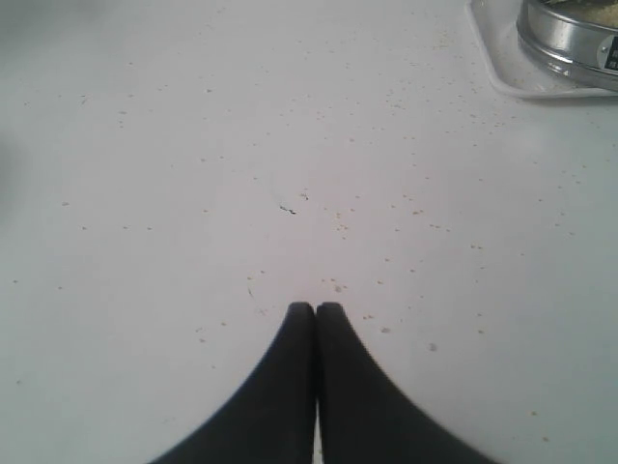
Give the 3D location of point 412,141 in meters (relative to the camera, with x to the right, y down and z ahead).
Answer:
(0.081, -0.053, 0.366)

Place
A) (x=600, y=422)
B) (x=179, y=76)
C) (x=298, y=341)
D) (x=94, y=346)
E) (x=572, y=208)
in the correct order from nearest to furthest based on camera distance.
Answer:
(x=298, y=341) → (x=600, y=422) → (x=94, y=346) → (x=572, y=208) → (x=179, y=76)

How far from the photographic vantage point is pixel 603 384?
22.3 centimetres

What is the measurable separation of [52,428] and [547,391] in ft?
0.77

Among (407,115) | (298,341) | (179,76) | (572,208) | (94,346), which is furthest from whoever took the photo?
(179,76)

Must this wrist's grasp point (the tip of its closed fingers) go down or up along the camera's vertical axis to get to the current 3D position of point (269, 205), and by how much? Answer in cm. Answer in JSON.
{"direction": "up", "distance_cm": 3.5}

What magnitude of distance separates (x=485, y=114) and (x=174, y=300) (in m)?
0.28

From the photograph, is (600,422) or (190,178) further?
(190,178)

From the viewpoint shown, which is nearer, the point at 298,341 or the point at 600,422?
the point at 298,341

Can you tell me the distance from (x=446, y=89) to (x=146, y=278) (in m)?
0.29

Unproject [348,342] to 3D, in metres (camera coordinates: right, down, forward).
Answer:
(0.008, 0.026, 0.094)

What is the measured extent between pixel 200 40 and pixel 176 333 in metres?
0.37

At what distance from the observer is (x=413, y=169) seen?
0.34m

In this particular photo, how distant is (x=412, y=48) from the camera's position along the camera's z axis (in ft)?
1.53

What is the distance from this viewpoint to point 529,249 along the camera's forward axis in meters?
0.28

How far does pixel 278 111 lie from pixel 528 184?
0.679ft

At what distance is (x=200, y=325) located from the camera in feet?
0.86

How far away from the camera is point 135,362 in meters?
0.25

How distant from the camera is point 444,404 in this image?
0.726 feet

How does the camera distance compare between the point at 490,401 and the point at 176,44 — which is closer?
the point at 490,401

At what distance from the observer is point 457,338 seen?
0.24 metres

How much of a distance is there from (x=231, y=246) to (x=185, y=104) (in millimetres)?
186

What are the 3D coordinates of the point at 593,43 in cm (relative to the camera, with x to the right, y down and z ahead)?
(21.1, -12.3, 35.4)

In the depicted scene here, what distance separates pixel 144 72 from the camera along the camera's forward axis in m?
0.48

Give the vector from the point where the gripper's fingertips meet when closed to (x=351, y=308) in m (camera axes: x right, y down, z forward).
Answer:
(0.023, 0.022, 0.143)

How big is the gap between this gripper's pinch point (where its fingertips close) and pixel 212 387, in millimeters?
139

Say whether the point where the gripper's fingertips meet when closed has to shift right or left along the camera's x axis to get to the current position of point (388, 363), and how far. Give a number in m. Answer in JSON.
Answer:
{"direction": "right", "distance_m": 0.039}
